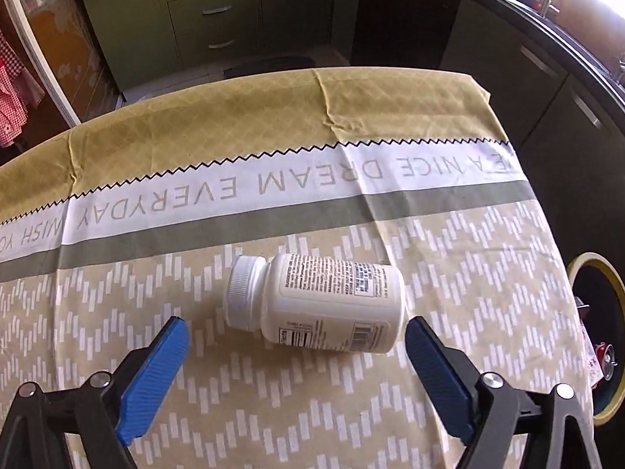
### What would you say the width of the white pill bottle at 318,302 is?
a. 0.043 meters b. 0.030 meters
a

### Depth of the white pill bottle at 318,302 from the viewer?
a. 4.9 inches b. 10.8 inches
a

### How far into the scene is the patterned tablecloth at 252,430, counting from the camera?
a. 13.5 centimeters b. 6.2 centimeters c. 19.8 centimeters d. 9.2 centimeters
a

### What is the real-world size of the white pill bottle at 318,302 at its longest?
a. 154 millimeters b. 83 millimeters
b

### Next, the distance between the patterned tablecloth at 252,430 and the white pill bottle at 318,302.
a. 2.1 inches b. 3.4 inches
b

